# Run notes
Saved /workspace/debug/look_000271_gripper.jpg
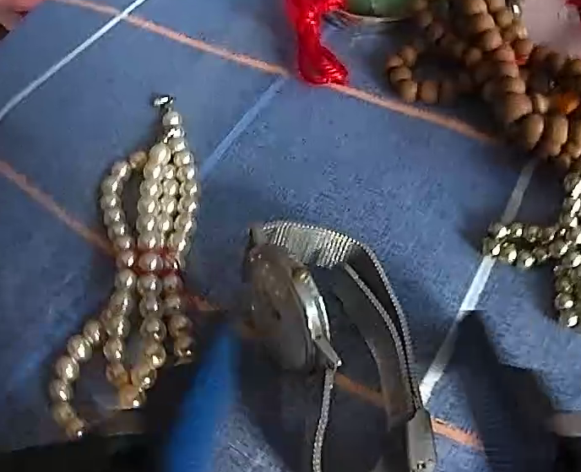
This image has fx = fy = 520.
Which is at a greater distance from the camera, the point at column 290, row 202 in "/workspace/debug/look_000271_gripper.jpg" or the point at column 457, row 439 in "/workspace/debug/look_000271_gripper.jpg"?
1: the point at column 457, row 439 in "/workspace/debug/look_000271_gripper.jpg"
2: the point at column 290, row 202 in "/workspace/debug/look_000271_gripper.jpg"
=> 2
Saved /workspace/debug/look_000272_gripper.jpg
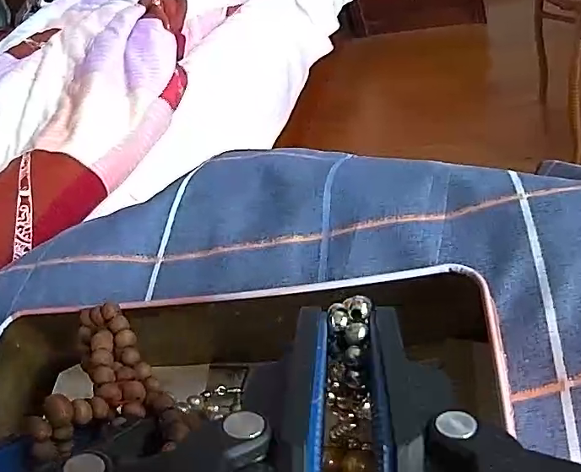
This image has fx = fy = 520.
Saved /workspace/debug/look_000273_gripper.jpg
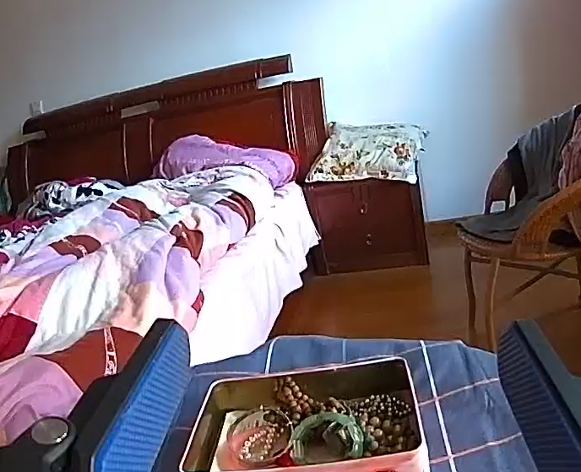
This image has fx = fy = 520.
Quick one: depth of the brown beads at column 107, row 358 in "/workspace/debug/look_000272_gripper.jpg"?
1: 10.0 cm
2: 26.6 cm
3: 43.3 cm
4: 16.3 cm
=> 4
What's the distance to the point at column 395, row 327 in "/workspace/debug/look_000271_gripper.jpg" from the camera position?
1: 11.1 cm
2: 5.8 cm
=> 1
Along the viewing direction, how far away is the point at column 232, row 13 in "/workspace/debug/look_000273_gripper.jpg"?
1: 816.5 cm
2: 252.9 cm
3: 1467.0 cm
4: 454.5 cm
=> 2
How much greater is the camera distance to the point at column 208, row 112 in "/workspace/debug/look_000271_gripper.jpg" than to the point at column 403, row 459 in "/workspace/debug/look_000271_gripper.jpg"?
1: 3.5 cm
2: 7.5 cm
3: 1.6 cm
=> 2
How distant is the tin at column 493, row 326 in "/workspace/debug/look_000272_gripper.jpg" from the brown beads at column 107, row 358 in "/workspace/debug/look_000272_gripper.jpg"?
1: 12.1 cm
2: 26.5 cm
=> 1
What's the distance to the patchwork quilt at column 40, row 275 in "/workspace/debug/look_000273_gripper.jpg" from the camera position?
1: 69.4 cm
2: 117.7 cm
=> 2
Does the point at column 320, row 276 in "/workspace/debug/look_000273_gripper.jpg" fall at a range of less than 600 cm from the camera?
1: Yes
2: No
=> 1
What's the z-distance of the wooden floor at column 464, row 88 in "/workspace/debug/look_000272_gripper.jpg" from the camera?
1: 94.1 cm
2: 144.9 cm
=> 2
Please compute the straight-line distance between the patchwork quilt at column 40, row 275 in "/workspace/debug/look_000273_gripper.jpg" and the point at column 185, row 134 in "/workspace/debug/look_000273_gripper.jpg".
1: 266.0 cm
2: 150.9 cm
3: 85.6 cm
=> 2
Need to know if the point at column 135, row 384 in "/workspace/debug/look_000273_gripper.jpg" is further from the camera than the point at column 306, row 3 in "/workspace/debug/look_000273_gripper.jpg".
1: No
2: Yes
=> 1
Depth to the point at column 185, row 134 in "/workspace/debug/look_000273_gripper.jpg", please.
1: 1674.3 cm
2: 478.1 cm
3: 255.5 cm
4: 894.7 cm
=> 3
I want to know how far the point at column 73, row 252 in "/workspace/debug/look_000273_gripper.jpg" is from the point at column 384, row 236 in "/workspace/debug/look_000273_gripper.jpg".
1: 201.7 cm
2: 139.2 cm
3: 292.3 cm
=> 2
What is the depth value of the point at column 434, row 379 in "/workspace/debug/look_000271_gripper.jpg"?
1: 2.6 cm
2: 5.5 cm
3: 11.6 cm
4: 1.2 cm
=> 3
